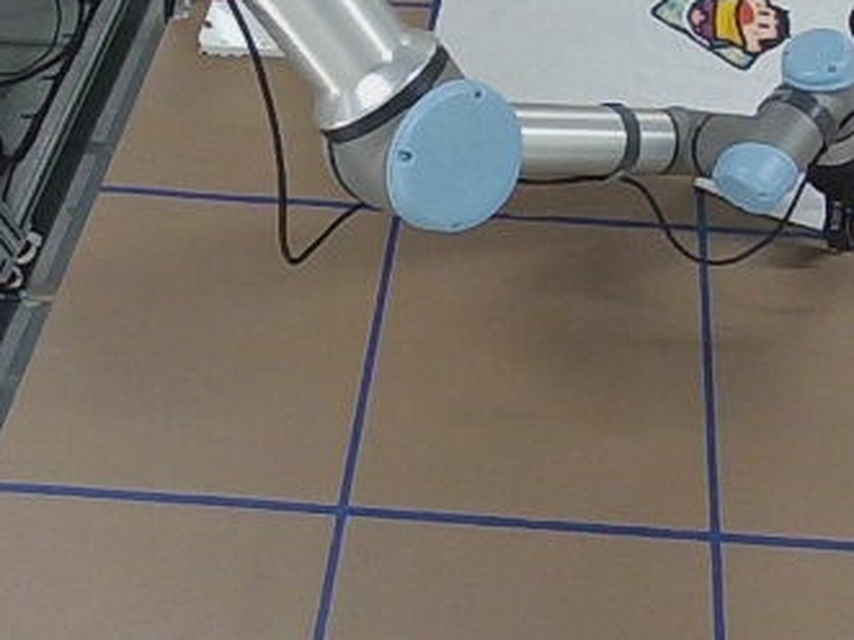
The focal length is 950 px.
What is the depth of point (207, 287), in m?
1.183
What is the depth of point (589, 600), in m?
0.969
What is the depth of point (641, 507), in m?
1.026
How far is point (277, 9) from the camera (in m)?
0.666
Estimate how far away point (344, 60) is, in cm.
68.6
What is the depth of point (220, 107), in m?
1.359
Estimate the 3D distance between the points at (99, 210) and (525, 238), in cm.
55.6
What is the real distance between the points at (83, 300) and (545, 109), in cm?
63.3
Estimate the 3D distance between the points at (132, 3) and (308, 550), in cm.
213.8
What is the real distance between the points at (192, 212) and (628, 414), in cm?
62.2
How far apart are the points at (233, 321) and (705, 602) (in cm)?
62.9
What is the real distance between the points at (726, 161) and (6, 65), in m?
2.146
